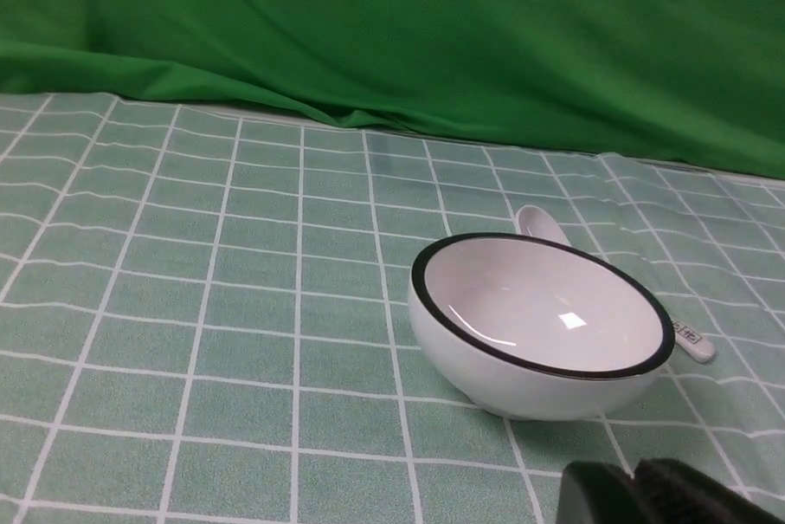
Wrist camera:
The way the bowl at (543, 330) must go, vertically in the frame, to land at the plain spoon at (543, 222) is up.
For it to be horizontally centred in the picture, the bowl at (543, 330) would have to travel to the left.
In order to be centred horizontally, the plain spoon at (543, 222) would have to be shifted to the left.
